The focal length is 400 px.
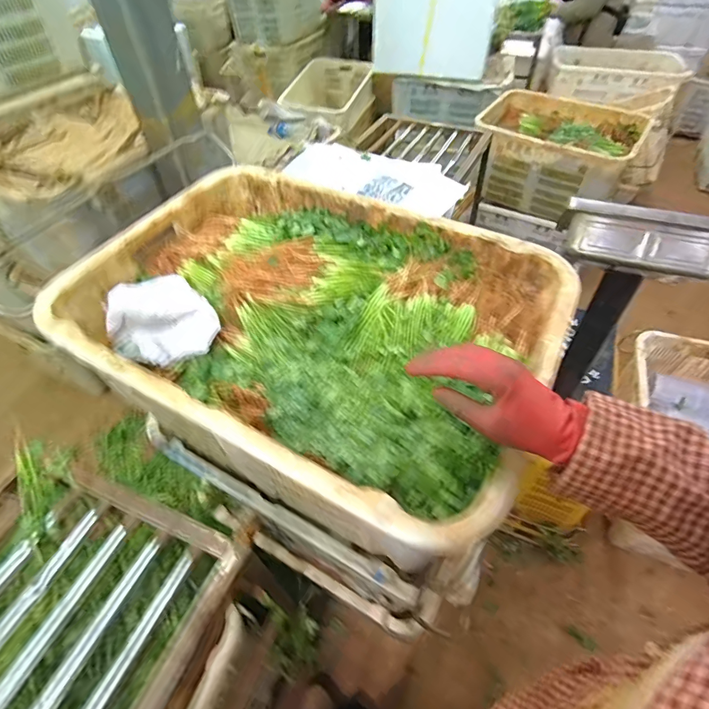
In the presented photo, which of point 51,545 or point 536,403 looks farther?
point 51,545

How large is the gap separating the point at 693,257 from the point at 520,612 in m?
1.194

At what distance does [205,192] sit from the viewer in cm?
77.2

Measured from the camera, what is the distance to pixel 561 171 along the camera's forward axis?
1895 mm

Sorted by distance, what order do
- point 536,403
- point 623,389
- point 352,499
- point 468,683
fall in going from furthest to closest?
point 623,389, point 468,683, point 352,499, point 536,403

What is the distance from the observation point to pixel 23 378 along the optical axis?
2.143 meters

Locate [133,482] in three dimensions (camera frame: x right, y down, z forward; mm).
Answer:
(-838, 486, 1535)

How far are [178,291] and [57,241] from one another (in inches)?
22.24

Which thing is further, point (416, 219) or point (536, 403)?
point (416, 219)

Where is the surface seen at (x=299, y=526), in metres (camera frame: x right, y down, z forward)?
(-0.095, 0.299, 0.703)

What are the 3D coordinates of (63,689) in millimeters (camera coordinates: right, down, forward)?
(-371, 427, 516)

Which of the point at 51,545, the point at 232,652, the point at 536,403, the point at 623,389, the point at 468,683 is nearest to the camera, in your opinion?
the point at 536,403

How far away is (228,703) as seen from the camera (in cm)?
83.8

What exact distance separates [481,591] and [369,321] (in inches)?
45.48

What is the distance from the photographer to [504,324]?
582 mm

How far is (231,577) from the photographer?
57.9 cm

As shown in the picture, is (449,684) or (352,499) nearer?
(352,499)

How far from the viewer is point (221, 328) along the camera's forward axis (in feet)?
2.110

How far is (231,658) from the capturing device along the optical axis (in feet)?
2.765

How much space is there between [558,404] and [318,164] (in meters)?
1.311

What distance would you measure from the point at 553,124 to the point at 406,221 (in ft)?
6.547

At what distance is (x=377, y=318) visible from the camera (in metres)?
0.576

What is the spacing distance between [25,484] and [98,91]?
129.2 centimetres
